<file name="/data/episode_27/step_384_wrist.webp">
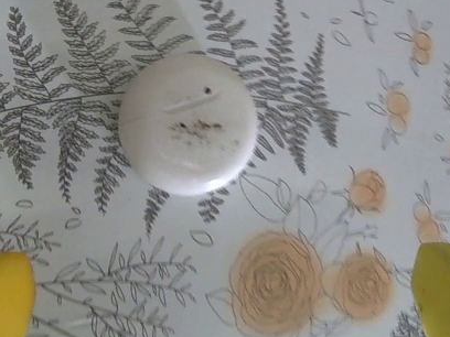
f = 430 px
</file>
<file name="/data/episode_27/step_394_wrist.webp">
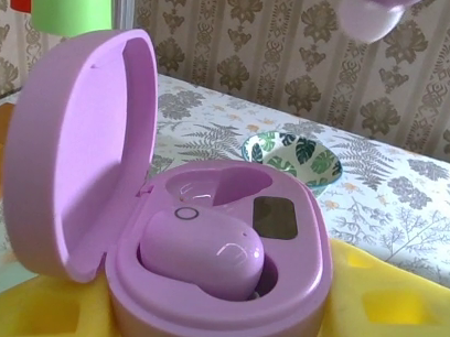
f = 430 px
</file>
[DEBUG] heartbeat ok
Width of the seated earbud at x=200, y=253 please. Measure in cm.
Looks like 1.3 centimeters.
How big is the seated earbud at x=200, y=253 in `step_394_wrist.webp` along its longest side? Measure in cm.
It measures roughly 2.0 centimeters.
